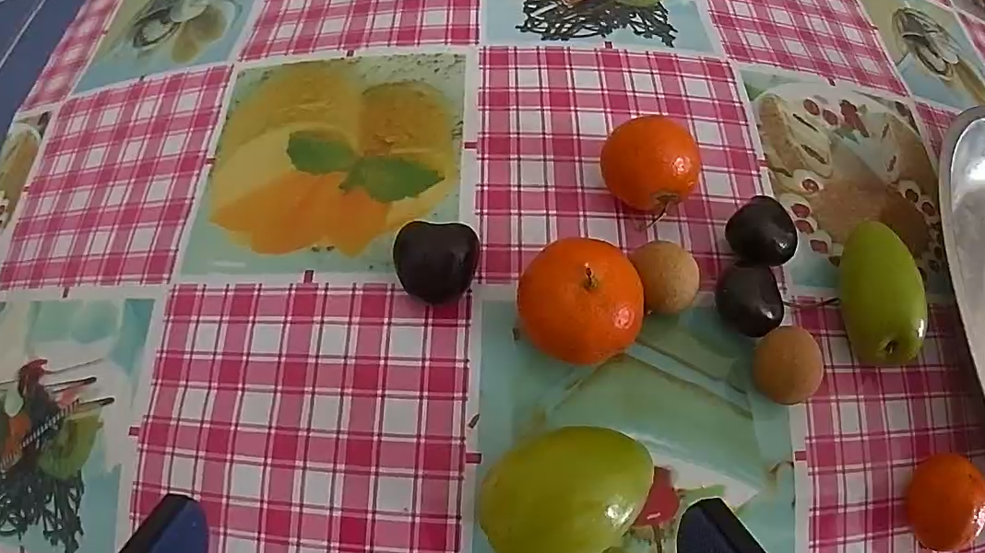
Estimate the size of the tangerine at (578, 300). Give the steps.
True size ~ 3.9 cm
Opposite edges: (516, 300), (643, 300)
Size in pixels = 643 - 516 = 127 px
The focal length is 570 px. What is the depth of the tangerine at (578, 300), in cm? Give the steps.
Depth = focal length * true size / size in pixels = 570 * 3.9 / 127 = 17.5 cm
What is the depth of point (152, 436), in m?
0.191
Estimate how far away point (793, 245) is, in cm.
17.3
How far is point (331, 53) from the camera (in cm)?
24.6
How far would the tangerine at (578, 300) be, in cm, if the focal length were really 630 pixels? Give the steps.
Depth = focal length * true size / size in pixels = 630 * 3.9 / 127 = 19.3 cm
